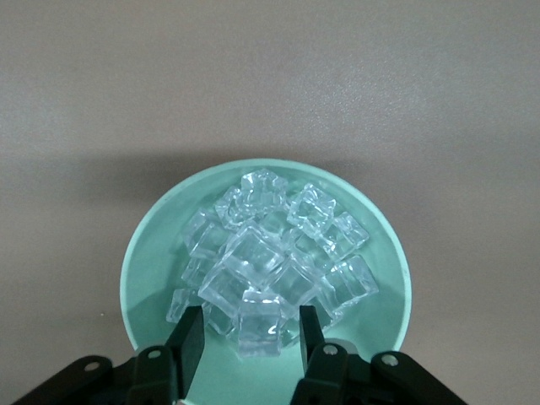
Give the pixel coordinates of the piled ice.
(278,245)

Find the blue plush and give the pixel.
I can't see the blue plush here.

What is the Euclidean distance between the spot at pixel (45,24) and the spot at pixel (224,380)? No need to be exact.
Approximately 22 centimetres.

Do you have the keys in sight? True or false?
False.

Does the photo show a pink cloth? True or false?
False.

